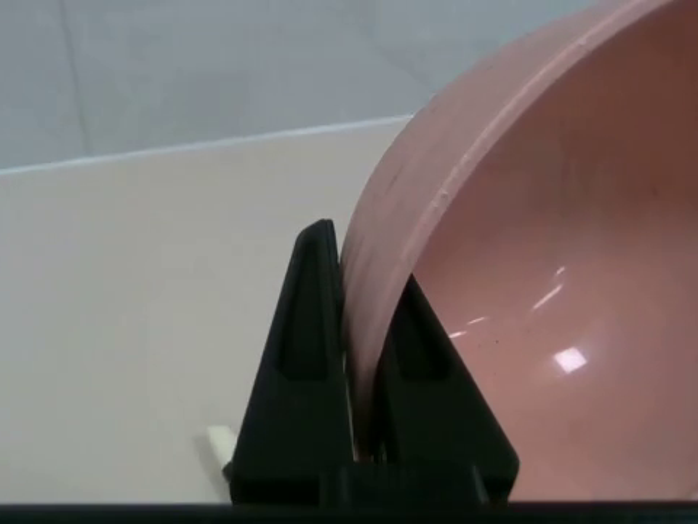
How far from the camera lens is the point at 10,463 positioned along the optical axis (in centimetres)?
29.9

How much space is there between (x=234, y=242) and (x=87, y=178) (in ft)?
0.66

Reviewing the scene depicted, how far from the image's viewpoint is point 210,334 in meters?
0.42

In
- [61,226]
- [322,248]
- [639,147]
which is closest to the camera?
[322,248]

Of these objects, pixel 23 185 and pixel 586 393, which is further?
pixel 23 185

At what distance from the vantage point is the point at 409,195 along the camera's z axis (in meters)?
0.09

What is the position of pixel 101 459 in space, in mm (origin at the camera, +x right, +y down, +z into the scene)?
(-172, 137, 315)

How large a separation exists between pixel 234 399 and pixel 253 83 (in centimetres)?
41.6

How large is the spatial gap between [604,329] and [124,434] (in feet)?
1.04

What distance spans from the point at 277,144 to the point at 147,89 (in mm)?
187

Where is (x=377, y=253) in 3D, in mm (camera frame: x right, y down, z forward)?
(5, -1, 88)

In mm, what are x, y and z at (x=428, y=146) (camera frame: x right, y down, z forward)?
(14, -22, 90)

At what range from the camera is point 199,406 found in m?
0.36

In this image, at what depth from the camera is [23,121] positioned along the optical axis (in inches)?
19.17

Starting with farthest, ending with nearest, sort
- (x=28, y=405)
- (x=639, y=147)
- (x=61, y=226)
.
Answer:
1. (x=61, y=226)
2. (x=28, y=405)
3. (x=639, y=147)

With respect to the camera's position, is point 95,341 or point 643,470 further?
point 95,341

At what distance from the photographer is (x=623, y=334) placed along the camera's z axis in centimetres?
16.1

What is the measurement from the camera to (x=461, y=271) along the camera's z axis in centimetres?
14.8

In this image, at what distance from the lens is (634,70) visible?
0.12m

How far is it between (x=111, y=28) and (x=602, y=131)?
51.4cm

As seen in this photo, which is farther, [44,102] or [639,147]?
[44,102]

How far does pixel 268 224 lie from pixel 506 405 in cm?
43.5

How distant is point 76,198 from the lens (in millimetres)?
520
